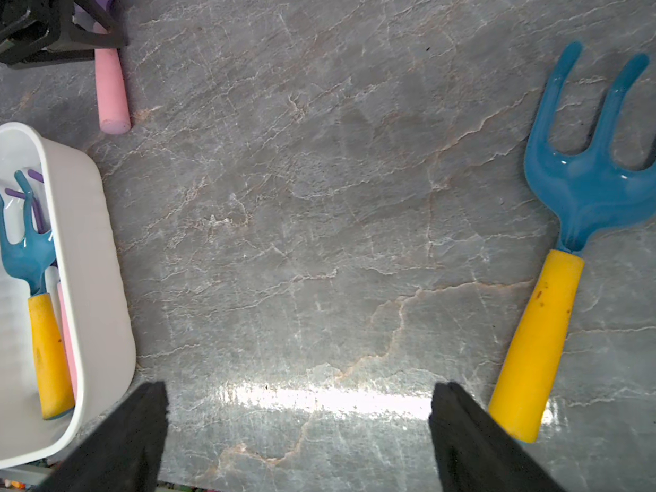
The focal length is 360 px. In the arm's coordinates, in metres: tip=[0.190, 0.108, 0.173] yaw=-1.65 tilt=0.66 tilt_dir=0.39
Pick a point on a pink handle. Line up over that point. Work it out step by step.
Pink handle: at (113, 106)
Spot straight below the gripper: (375, 309)
Gap right in the picture: about -0.225 m
Gap up in the picture: about 0.156 m
Picture right, in the arm's axes = (cos(yaw), sin(yaw)) = (cos(-1.65), sin(-1.65)) = (-0.079, -0.997)
Picture up, in the arm's axes = (-sin(yaw), cos(yaw)) = (0.997, -0.079)
Move = gap right * picture right + gap up * picture up = -0.225 * (-0.079, -0.997) + 0.156 * (0.997, -0.079) = (0.173, 0.212) m
Goal = tip + move = (0.190, 0.108) + (0.173, 0.212) = (0.363, 0.320) m
Distance to move = sqrt(0.173^2 + 0.212^2) = 0.274 m
Lined up to begin with (within 0.02 m)? 0.274 >= 0.02, so no
